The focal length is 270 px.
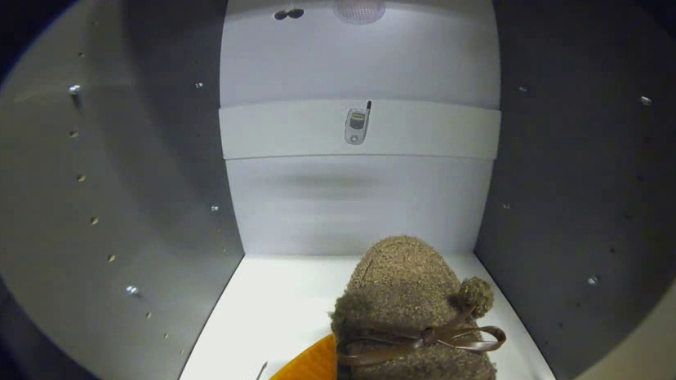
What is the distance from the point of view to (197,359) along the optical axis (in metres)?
0.18

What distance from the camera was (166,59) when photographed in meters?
0.18

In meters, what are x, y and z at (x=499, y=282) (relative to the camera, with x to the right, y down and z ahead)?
(0.202, 0.129, 0.273)

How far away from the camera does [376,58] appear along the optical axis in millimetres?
268

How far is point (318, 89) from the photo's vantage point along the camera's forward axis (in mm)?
287

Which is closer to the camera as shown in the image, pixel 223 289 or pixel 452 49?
pixel 452 49

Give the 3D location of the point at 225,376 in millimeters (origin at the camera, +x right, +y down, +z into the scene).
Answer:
(-109, 188, 169)

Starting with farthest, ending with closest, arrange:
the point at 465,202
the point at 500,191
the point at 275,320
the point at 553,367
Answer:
1. the point at 465,202
2. the point at 500,191
3. the point at 275,320
4. the point at 553,367

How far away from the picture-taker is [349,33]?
25.7 cm

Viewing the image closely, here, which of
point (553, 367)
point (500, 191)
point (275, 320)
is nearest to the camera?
point (553, 367)

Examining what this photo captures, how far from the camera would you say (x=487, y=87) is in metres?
0.27

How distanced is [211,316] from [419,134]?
0.34 metres

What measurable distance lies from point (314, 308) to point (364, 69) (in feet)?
1.03

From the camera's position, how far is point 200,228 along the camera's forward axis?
0.26 m

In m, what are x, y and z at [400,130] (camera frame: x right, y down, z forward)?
(0.071, -0.081, 0.301)

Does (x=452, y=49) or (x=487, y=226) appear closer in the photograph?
(x=452, y=49)

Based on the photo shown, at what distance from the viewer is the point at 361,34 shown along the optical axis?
0.26 metres

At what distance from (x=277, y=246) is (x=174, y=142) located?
0.745ft

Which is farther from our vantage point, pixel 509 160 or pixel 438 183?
pixel 438 183

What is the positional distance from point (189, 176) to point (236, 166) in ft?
0.28

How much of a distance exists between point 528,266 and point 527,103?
19.9cm

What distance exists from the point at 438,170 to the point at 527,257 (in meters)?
0.16

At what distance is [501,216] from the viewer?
0.28 meters
